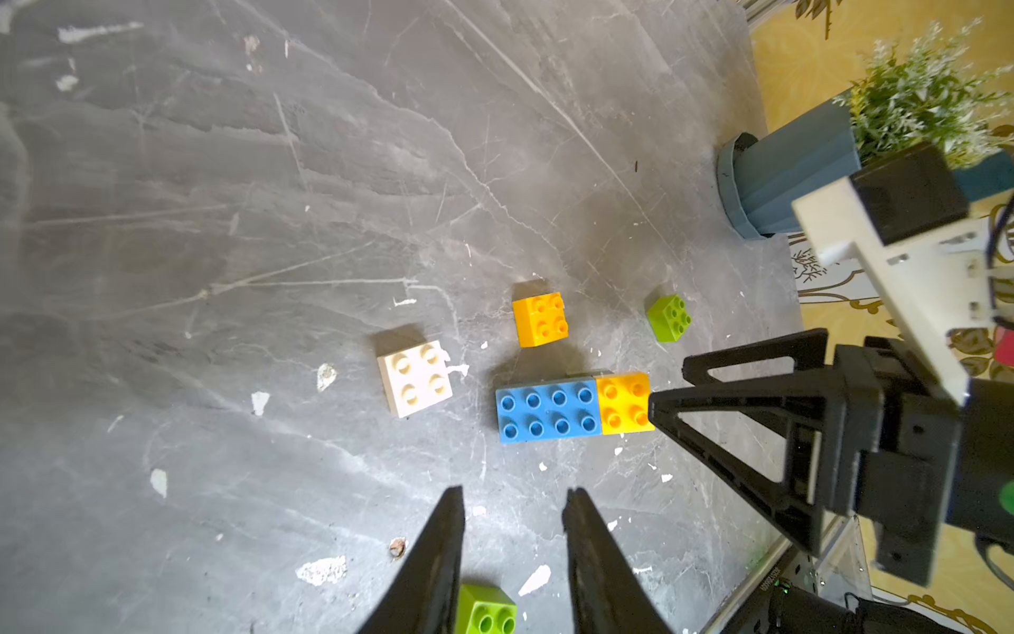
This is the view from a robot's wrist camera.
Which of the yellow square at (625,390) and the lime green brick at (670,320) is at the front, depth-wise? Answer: The yellow square.
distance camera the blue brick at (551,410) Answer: 8.7 inches.
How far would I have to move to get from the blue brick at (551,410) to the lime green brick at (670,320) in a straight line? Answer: 6.6 inches.
